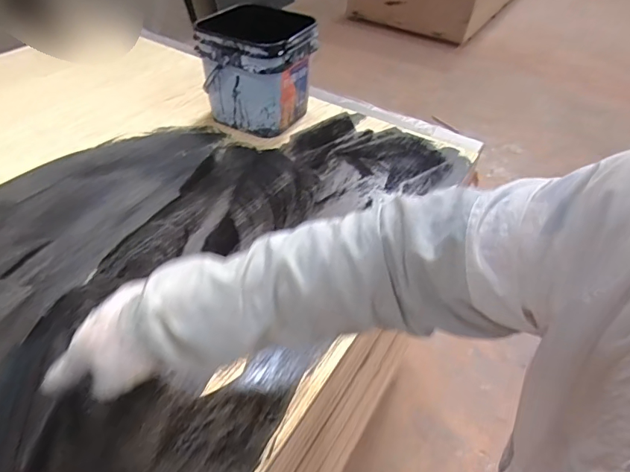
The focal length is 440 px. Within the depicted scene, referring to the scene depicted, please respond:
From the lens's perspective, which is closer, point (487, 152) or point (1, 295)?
point (1, 295)

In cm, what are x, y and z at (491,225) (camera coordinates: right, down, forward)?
(13.6, -0.9, 33.9)

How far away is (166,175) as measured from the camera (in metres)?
0.812

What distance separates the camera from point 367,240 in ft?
1.306

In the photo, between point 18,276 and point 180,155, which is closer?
point 18,276

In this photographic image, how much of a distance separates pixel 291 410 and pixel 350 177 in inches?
18.09

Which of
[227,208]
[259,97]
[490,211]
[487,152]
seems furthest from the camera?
[487,152]

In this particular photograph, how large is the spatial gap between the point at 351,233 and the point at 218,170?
0.496 metres

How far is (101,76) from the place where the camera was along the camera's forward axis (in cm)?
104.5

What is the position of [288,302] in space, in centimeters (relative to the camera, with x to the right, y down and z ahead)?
(-2.5, 6.1, 41.2)

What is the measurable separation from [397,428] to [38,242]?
120.8 centimetres

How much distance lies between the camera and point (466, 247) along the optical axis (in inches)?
13.38

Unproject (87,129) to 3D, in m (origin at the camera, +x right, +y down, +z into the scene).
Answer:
(-0.479, -0.226, 0.924)

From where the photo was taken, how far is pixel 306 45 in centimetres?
86.1

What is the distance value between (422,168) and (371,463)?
38.37 inches

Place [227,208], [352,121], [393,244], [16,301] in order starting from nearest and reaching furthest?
[393,244]
[16,301]
[227,208]
[352,121]

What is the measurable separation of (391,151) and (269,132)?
25.6cm

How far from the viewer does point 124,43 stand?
222.2 cm

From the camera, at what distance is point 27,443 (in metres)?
0.481

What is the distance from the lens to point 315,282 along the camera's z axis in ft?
1.326

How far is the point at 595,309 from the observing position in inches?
10.92

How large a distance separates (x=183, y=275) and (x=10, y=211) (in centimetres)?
49.1

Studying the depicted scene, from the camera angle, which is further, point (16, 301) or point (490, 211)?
point (16, 301)
